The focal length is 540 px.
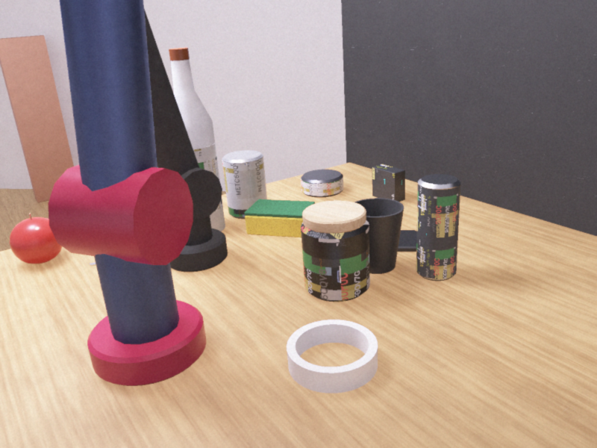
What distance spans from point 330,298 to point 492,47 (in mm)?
511

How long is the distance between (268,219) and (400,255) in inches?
8.85

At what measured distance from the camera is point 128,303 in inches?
21.26

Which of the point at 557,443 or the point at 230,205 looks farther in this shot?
the point at 230,205

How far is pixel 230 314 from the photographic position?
669 mm

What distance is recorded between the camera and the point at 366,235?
665mm

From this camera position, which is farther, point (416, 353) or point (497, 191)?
point (497, 191)

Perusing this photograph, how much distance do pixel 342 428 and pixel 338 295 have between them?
0.215 metres

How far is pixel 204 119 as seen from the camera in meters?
0.854

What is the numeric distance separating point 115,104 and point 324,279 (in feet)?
1.054

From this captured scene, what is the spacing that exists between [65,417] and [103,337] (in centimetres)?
8.8

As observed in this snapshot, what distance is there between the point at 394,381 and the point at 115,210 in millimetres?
312

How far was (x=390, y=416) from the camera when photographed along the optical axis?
0.487 m

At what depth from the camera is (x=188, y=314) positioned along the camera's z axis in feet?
1.993

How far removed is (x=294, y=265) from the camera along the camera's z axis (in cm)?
78.5

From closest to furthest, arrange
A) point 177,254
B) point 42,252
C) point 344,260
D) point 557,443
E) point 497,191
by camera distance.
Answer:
point 557,443 → point 177,254 → point 344,260 → point 42,252 → point 497,191

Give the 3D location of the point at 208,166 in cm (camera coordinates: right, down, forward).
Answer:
(-14.6, -9.4, 87.4)

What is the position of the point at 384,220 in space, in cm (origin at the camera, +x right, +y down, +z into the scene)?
(11.2, -0.4, 70.3)

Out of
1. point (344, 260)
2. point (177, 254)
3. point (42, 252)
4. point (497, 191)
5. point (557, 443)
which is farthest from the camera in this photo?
point (497, 191)

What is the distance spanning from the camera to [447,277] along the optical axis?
2.326 ft

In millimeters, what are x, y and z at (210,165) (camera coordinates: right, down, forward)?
(-143, -95, 878)

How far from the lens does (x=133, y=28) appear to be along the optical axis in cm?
48.1

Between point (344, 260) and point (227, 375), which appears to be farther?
point (344, 260)
